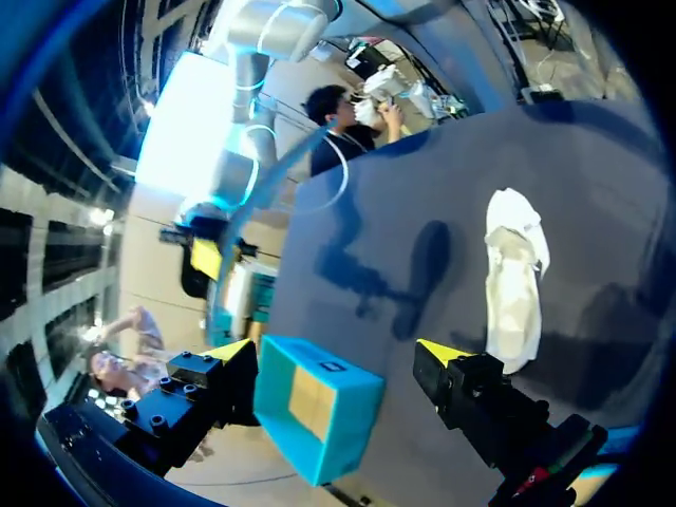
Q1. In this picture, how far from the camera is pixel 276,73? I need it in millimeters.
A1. 1802 mm

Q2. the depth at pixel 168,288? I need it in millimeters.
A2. 1721 mm

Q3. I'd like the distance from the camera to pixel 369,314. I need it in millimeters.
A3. 527 mm

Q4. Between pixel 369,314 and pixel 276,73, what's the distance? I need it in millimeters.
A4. 2667 mm

